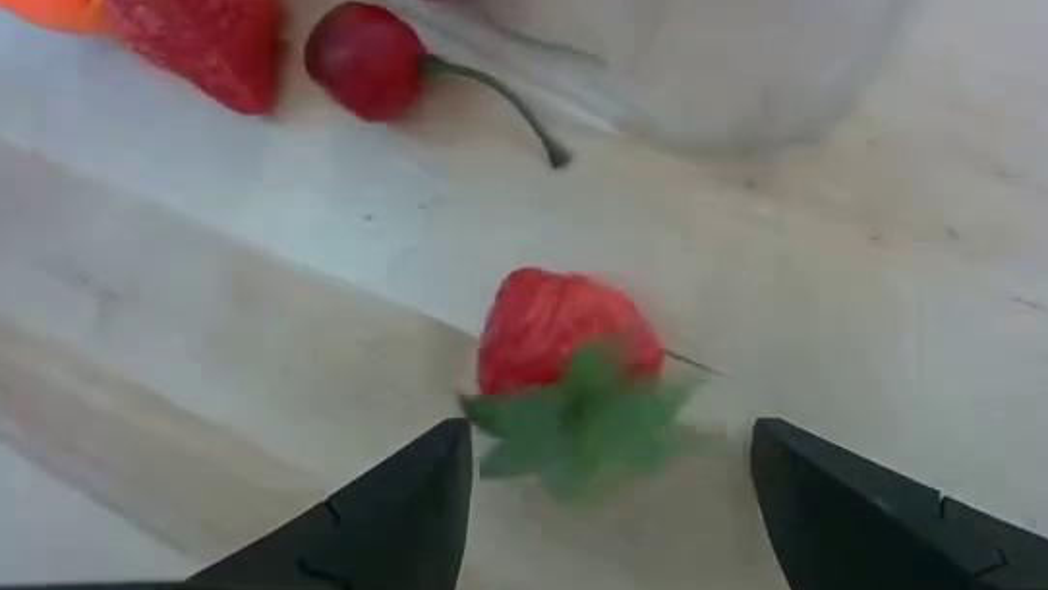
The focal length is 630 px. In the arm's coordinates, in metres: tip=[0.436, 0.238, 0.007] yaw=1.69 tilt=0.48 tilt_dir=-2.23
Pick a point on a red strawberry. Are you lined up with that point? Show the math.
Red strawberry: pixel (205, 33)
Spot straight below the gripper: (635, 441)
Gap right in the picture ~ -0.088 m
Gap up in the picture ~ 0.080 m
Picture right, in the arm's axes = (cos(yaw), sin(yaw)) = (cos(1.69), sin(1.69)) = (-0.119, 0.993)
Picture up, in the arm's axes = (-sin(yaw), cos(yaw)) = (-0.993, -0.119)
Move = gap right * picture right + gap up * picture up = -0.088 * (-0.119, 0.993) + 0.080 * (-0.993, -0.119) = (-0.069, -0.097) m
Goal = tip + move = (0.436, 0.238) + (-0.069, -0.097) = (0.367, 0.141) m
Length of the move = sqrt((-0.069)**2 + (-0.097)**2) = 0.119 m
Lined up (within 0.02 m)? 0.119 >= 0.02, so no
